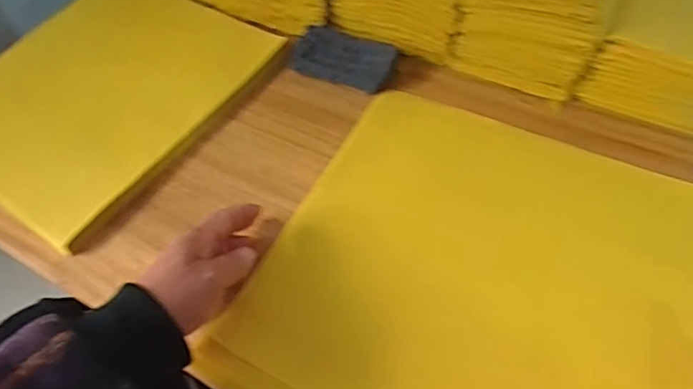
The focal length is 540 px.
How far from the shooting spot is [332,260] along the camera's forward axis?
0.44 meters

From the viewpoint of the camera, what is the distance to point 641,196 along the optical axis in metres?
0.43

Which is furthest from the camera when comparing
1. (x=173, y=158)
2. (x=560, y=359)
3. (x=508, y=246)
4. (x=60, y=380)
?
(x=173, y=158)

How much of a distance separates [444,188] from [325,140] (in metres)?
0.12

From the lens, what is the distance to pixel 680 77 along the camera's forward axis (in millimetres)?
449

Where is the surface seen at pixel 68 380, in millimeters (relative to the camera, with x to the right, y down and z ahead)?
(-147, 98, 285)

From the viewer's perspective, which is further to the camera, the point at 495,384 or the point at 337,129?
the point at 337,129

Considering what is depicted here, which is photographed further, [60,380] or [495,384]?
[495,384]

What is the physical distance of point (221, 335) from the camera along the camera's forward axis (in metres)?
0.39

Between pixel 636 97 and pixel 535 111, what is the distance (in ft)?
0.28

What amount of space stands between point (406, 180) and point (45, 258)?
0.31 m

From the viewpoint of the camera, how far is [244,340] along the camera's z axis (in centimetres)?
39.5

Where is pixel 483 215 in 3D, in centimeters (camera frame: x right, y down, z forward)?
(11.5, 1.7, 45.3)

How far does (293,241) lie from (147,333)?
15.1 cm

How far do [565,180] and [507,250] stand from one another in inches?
3.19

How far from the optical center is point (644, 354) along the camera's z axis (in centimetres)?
37.5

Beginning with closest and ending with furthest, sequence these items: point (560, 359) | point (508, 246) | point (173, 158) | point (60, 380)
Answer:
point (60, 380) → point (560, 359) → point (508, 246) → point (173, 158)

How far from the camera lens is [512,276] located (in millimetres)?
431

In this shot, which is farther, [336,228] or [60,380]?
[336,228]

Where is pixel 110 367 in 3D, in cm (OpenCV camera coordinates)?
(-13.0, 9.5, 29.7)

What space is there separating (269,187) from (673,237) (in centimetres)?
33.1

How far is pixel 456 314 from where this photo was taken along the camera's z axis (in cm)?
42.3

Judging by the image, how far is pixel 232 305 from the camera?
0.41 meters
